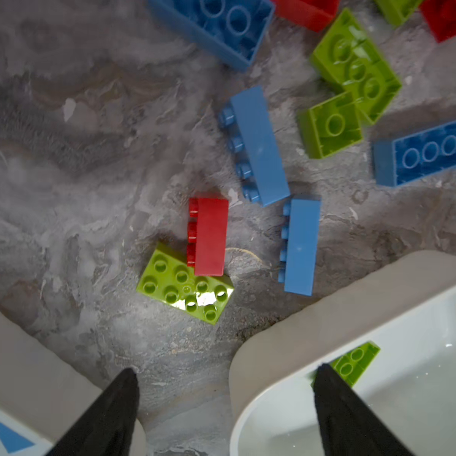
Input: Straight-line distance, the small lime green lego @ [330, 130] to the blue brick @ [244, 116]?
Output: 2.6 in.
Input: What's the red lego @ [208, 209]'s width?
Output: 1.0 in.
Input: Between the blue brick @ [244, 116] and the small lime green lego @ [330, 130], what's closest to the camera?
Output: The blue brick.
